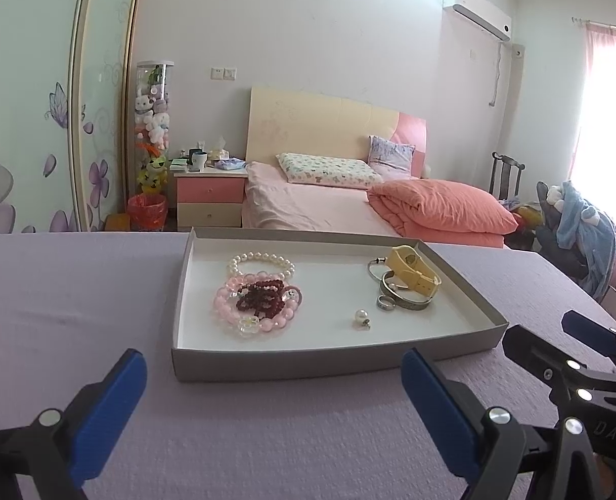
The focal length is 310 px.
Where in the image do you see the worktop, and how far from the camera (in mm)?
[276, 466], 156 mm

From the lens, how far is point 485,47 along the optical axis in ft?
7.40

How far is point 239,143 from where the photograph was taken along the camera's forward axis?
212.9 centimetres

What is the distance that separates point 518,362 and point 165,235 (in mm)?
418

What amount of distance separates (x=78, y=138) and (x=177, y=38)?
114.3 centimetres

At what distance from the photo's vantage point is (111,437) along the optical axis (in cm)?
5.6

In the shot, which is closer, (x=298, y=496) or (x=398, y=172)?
(x=298, y=496)

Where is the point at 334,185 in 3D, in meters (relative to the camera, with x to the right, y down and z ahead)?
(0.171, -0.407, 1.930)

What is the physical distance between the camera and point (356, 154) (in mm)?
2336

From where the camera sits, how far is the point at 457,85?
237.8cm

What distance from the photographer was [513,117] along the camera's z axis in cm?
254.1

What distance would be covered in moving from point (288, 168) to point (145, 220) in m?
0.94

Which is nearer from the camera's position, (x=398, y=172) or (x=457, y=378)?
(x=457, y=378)

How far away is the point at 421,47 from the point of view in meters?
2.13

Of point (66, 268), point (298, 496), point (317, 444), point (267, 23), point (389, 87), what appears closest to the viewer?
point (298, 496)

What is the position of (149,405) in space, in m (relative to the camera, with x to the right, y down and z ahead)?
(-0.107, 0.107, 0.174)

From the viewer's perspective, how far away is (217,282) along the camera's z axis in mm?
317

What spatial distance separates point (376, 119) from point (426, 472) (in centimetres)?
246.2
